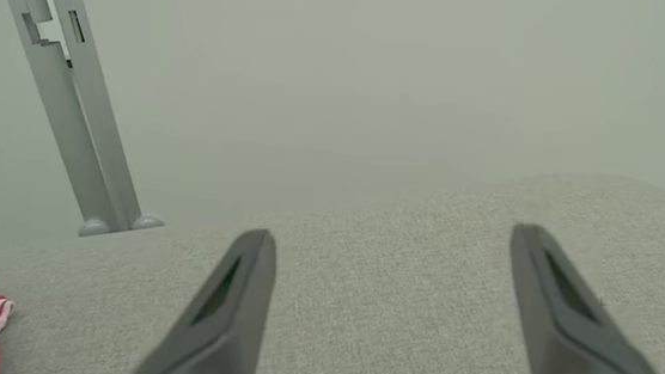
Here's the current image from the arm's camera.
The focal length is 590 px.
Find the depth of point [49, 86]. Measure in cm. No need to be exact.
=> Point [49, 86] sits about 72 centimetres away.
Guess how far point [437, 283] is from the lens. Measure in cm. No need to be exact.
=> Close to 36 centimetres.
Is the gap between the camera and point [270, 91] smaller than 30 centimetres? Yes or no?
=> no
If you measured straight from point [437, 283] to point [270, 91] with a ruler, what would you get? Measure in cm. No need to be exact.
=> That's roughly 45 centimetres.
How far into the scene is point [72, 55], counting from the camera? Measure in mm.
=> Its depth is about 705 millimetres.
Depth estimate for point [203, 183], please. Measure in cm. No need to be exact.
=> 79 centimetres from the camera.
